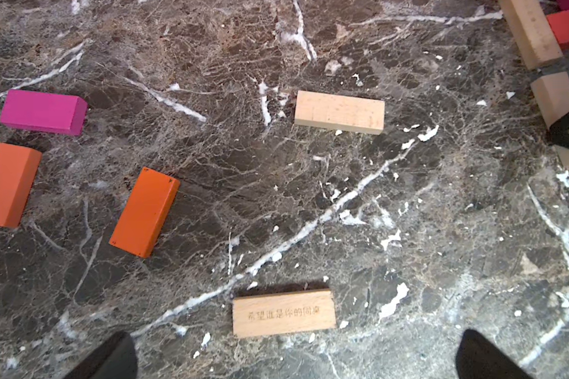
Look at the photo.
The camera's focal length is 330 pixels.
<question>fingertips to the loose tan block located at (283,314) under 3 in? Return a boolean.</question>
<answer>false</answer>
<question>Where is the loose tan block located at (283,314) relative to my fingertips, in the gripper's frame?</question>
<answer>left: 0.3 in, down: 4.5 in, forward: 4.2 in</answer>
